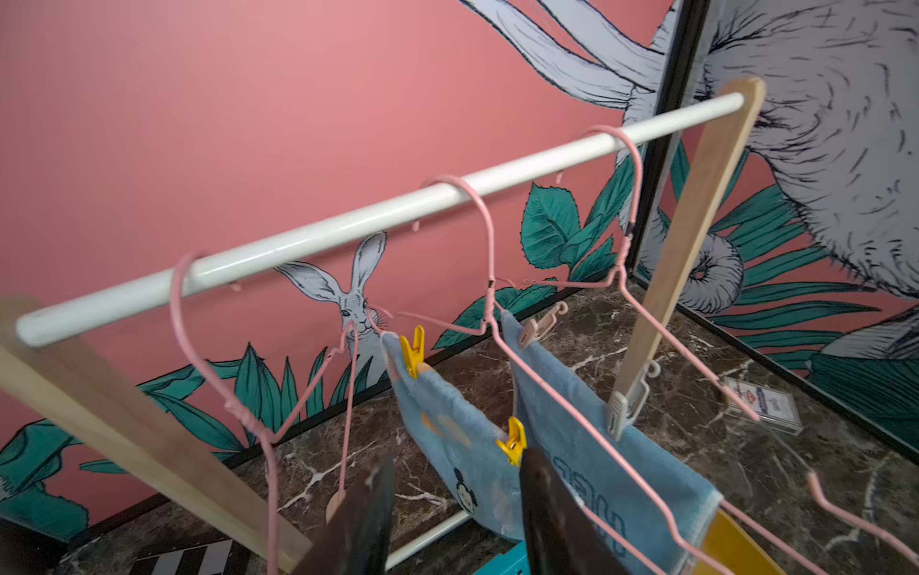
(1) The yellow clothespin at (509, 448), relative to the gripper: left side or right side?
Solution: Going by the photo, right.
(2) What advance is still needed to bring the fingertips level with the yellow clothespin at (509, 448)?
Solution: 11.3 centimeters along the approach axis.
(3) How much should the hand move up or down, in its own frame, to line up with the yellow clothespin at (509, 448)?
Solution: Move 14.6 centimeters down.
